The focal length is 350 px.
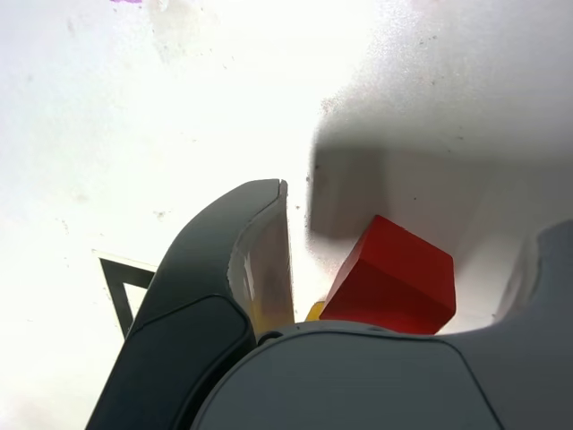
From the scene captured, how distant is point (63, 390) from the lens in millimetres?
401

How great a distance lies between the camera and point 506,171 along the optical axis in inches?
5.35

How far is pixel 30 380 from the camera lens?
1.396 feet

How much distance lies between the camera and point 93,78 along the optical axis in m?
0.192

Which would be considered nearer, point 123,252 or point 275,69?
point 275,69

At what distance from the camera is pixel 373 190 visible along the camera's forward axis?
0.522ft

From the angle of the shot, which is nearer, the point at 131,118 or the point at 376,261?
the point at 376,261

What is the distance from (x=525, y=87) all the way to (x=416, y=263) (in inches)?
2.95

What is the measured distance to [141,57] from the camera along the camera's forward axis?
175mm

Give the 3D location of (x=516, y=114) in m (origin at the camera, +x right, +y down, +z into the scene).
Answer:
(0.085, -0.037, 0.127)

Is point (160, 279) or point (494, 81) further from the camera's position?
point (494, 81)

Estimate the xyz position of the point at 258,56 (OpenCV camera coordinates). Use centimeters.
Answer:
(-1.1, -7.0, 15.3)

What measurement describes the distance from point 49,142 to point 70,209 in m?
0.048

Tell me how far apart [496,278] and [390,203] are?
0.057 meters

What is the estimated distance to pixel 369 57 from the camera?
137 millimetres

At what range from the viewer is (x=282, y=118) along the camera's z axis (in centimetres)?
16.1

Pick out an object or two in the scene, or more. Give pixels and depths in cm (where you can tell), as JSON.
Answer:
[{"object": "yellow cube", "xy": [313, 310]}, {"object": "red cube", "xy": [394, 279], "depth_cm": 13.0}]

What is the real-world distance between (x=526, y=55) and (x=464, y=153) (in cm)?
3.8
